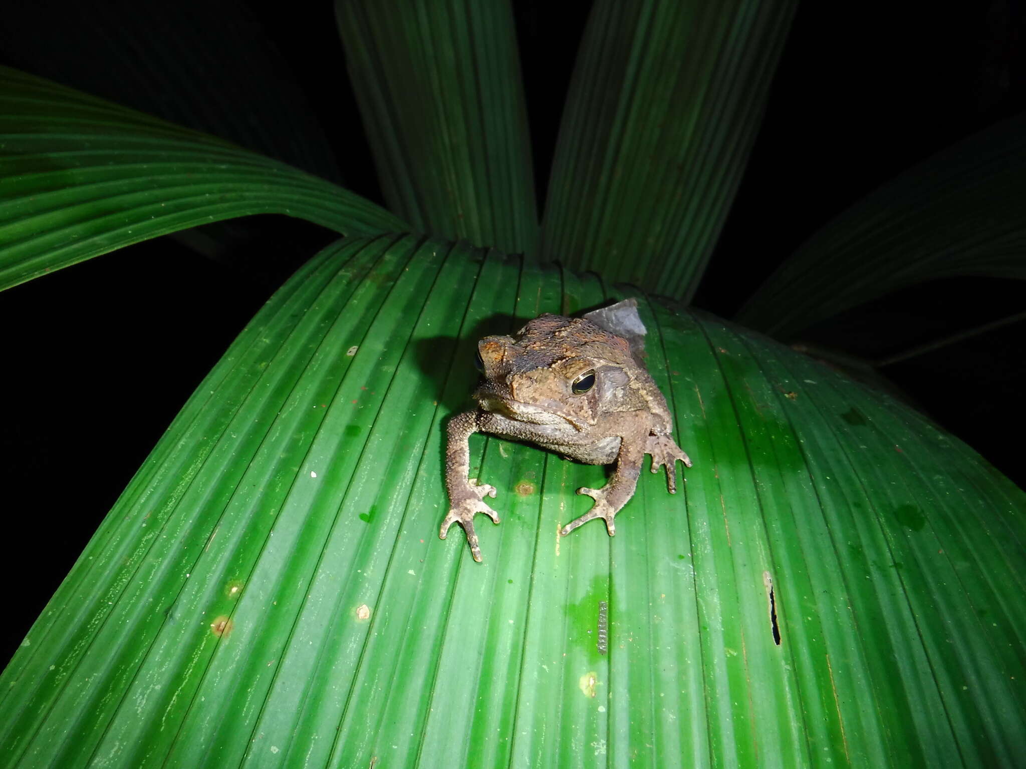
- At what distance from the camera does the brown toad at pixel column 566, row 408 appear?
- Measured from the camera, the brown toad at pixel column 566, row 408 is 10.4cm away.
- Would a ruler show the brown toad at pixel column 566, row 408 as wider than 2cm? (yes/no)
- Yes
